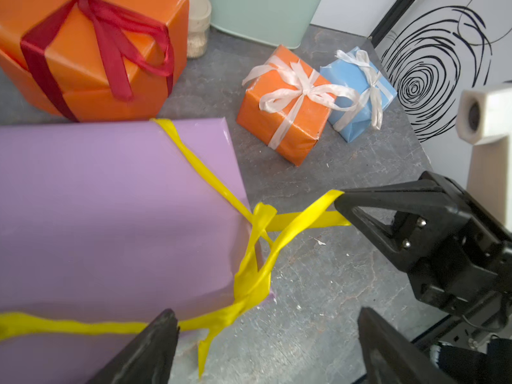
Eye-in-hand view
Could you tell me how far to the left or right the yellow ribbon near (296, 220) is from the fingers (centimetres)?

2.6 cm to the right

Along the approach direction, how far must the gripper still advance to reach the yellow ribbon near (296, 220) (centimetres)?

9.4 cm

